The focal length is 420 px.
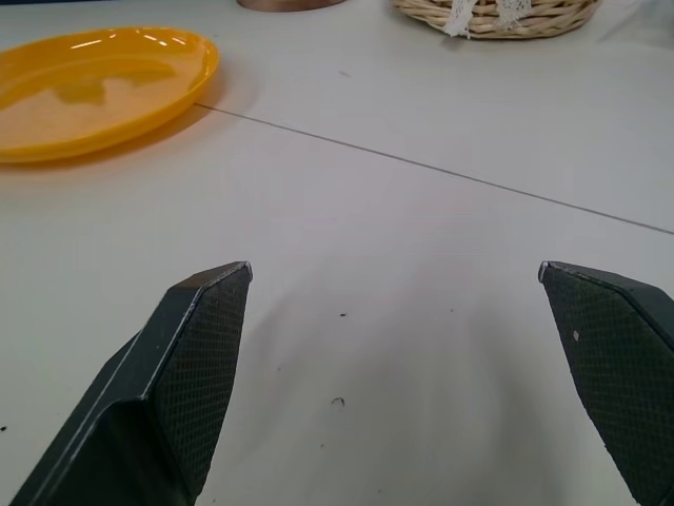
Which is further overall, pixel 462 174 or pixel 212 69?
pixel 212 69

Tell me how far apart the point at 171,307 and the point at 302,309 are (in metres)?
0.089

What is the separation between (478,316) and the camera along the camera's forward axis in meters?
0.150

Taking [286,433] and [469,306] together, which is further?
[469,306]

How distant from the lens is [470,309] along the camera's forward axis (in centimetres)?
15.3

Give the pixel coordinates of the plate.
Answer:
(96, 89)

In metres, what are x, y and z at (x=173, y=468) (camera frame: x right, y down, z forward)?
(-0.024, 0.033, 0.063)

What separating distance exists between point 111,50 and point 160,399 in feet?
1.274

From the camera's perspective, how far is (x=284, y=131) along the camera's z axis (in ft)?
0.872

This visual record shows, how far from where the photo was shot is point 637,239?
7.18 inches

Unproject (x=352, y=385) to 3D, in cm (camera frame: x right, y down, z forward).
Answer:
(0.7, 4.3, 13.5)

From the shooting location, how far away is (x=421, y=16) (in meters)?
0.360

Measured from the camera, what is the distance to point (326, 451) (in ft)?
0.394

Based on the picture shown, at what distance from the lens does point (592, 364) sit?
3.21 inches

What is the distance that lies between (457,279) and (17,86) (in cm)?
36.3

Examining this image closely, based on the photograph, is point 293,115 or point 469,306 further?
point 293,115

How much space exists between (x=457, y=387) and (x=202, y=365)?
0.090 meters

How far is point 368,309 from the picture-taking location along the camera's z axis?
0.516 ft
